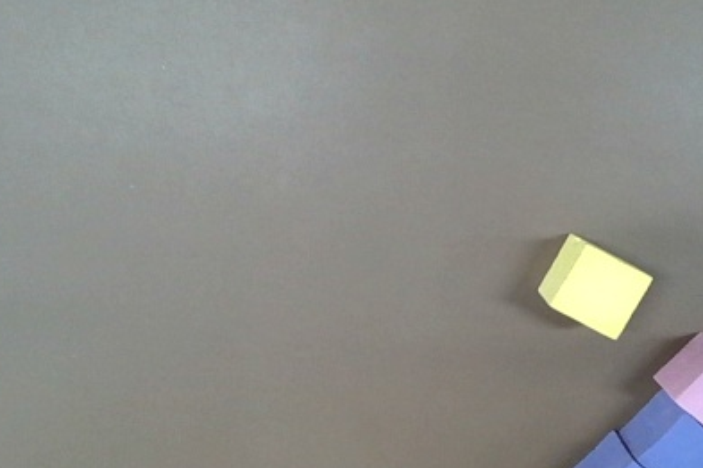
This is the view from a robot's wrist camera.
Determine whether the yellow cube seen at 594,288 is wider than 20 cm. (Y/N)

N

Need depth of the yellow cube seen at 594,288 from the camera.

55.8 cm, roughly.

